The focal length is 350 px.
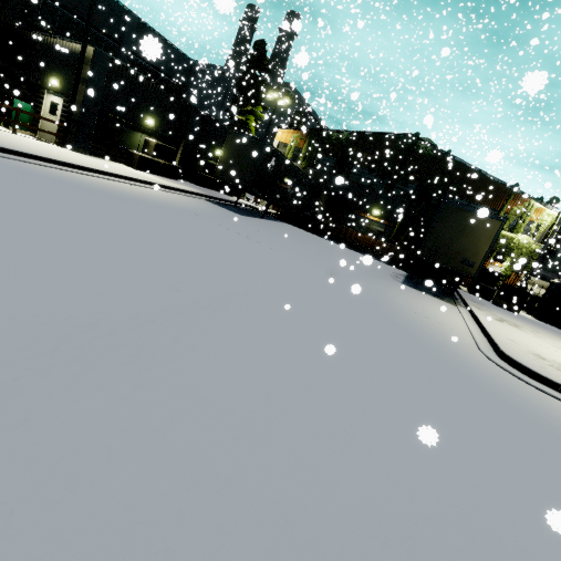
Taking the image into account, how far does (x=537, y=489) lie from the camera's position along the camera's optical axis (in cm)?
409

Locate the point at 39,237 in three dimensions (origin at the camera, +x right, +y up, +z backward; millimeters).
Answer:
(-3897, 698, -5433)

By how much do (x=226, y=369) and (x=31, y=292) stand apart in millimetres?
2351

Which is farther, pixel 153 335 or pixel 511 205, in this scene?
pixel 511 205

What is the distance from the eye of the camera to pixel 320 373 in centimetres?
475

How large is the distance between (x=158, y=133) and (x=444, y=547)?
24.1m

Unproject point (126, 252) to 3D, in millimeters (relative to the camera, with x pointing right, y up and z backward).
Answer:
(-2852, 514, -6342)

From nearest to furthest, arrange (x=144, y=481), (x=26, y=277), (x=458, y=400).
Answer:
1. (x=144, y=481)
2. (x=26, y=277)
3. (x=458, y=400)

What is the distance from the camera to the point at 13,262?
4.31m

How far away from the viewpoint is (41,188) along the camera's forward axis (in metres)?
8.60

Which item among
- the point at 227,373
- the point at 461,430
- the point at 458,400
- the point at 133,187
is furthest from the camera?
the point at 133,187

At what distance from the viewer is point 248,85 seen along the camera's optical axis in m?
34.1

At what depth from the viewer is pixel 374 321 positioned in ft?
27.7

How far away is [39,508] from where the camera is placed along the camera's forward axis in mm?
1831

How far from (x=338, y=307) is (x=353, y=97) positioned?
4670 millimetres

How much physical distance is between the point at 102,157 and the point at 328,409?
2025 cm

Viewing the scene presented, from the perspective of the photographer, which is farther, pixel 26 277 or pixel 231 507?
pixel 26 277

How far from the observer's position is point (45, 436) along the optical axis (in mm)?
2248

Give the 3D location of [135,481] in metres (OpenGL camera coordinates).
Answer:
(-0.93, -1.28, -2.21)

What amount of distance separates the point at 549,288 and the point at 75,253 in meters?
28.8

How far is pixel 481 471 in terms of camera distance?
3.98 m

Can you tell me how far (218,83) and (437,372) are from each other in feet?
191

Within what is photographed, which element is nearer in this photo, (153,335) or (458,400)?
(153,335)
